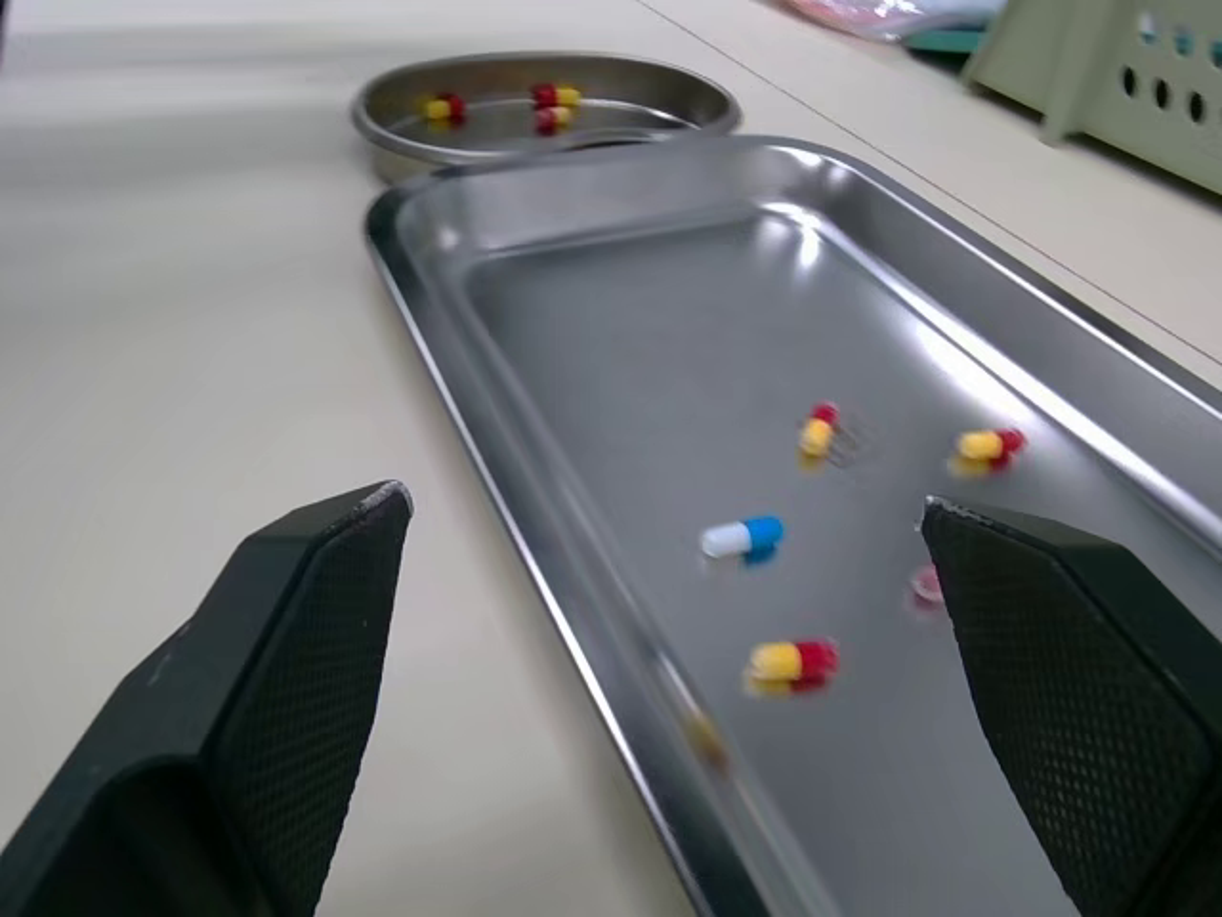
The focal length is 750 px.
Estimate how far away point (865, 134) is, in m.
0.40
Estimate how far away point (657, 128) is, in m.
0.36
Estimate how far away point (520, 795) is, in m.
0.14
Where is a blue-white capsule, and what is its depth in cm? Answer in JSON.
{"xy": [749, 535], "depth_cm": 18.8}
